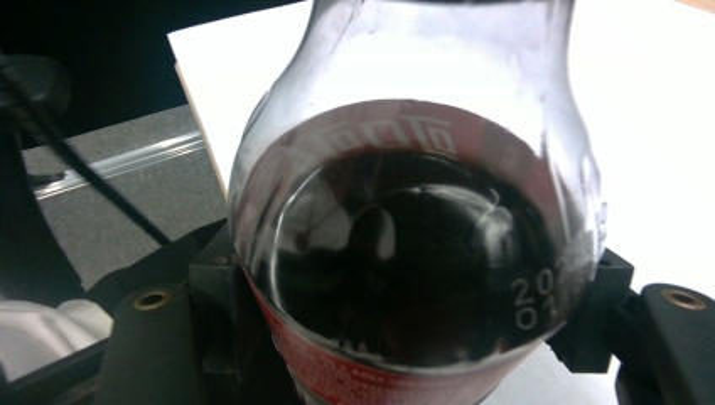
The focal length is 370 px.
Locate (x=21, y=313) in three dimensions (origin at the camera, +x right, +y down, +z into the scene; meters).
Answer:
(-0.196, 0.064, 0.213)

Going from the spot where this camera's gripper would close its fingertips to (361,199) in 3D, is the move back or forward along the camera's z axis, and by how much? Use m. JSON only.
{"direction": "back", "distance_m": 0.047}

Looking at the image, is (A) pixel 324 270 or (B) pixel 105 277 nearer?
(A) pixel 324 270

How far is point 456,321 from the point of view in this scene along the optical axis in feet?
0.209

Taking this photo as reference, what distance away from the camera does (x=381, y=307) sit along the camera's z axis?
2.53 inches

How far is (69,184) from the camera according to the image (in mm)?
1047

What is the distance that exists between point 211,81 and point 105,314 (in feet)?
0.695

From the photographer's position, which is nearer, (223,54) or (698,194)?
(698,194)

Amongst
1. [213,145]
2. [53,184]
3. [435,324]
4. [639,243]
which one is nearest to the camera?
[435,324]

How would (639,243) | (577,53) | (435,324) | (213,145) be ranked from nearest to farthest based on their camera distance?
1. (435,324)
2. (639,243)
3. (213,145)
4. (577,53)

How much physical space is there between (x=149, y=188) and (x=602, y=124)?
1.077m

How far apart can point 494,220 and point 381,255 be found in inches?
0.82

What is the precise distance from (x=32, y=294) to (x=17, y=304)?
6.99 inches

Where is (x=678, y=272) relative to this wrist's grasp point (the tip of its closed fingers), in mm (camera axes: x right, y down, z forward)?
(157, 27, 75)

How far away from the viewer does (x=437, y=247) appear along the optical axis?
0.064 m

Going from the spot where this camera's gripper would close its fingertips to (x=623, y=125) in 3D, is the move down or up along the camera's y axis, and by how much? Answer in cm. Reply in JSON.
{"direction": "up", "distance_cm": 6.4}

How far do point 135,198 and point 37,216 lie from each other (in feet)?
2.472

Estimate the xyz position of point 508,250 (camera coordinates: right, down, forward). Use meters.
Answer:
(0.027, 0.008, 0.064)

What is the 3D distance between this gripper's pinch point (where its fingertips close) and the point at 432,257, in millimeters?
49

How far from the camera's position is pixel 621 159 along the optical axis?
24.1cm

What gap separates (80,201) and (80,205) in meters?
0.014

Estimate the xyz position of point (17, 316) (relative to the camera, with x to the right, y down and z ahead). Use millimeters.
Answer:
(-193, 64, 208)

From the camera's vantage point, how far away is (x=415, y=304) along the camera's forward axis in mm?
64

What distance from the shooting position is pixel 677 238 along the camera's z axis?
200 millimetres

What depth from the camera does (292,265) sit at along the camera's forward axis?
0.067 m

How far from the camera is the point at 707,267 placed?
0.615 feet

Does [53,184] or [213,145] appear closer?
[213,145]
